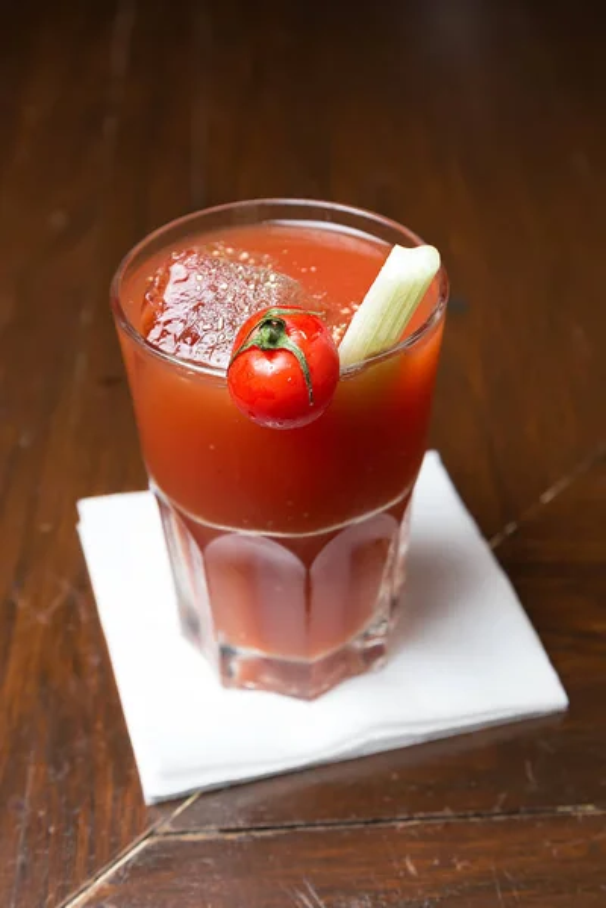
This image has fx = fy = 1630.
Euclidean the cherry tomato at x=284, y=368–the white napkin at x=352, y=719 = 14 cm
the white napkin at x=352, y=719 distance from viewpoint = 47 cm
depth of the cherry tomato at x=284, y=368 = 38 cm
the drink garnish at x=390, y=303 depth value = 41 cm
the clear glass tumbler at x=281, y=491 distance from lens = 44 cm
